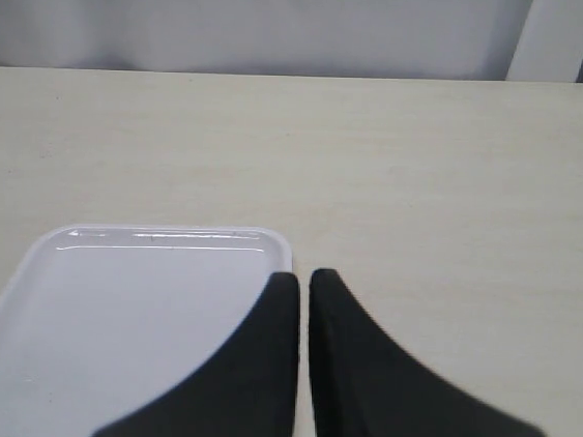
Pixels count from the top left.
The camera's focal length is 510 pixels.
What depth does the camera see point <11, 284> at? About 37.4 cm
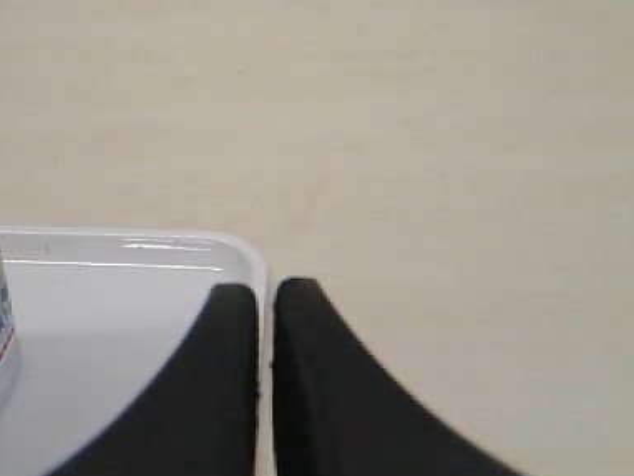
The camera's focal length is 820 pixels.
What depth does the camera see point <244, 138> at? About 48.8 cm
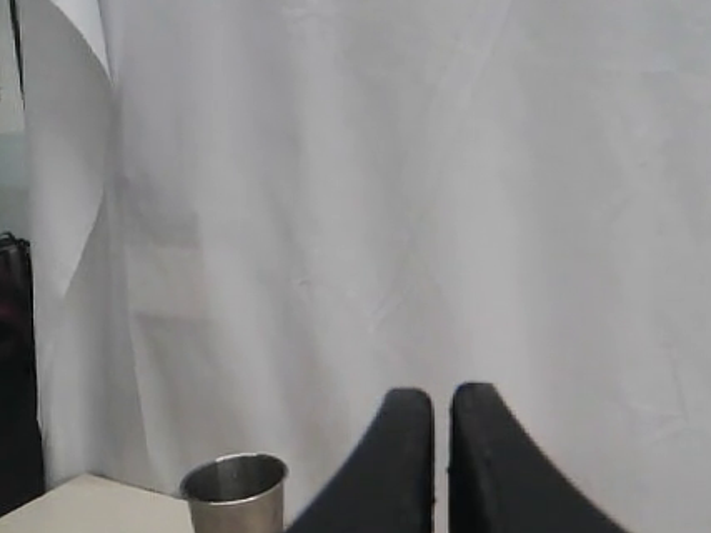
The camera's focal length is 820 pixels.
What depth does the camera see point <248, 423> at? About 86.8 cm
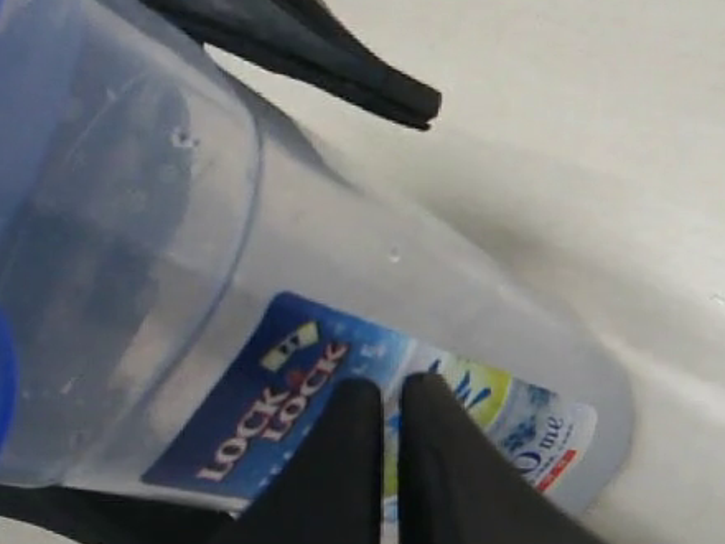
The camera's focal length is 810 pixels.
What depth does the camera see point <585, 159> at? About 23.3 cm
